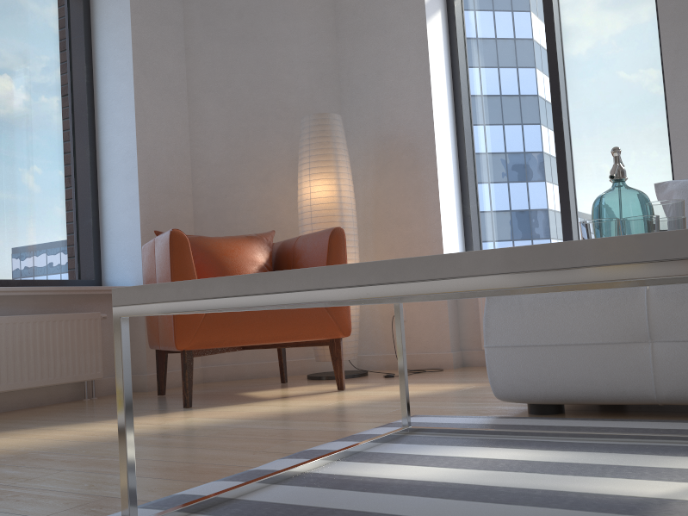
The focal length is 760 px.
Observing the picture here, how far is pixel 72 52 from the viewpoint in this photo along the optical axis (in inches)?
181

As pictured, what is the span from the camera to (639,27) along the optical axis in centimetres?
451

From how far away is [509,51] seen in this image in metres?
4.91

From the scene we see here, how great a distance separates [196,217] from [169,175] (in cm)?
32

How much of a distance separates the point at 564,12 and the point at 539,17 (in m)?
0.15

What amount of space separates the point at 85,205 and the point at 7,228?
509 mm

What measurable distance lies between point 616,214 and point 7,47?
372 cm

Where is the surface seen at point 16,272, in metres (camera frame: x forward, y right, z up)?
(4.15, -1.80, -0.08)

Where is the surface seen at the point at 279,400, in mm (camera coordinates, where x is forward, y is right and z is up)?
(3437, -292, -641)

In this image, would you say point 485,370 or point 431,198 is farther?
point 431,198

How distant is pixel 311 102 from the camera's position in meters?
4.97

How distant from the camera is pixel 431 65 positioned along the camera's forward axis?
472cm

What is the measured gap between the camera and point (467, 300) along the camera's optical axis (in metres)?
4.68

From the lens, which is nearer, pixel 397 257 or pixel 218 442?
pixel 218 442

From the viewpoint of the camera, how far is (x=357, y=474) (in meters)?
1.71

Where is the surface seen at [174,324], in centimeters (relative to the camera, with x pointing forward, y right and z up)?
(332, -74, -29)

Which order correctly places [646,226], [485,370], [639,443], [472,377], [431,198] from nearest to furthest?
1. [646,226]
2. [639,443]
3. [472,377]
4. [485,370]
5. [431,198]

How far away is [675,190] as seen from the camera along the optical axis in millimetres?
3004

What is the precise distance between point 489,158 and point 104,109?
2421mm

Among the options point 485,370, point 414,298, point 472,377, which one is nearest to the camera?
point 414,298

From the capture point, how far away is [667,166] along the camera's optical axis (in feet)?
14.5

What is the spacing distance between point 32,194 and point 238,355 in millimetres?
1535
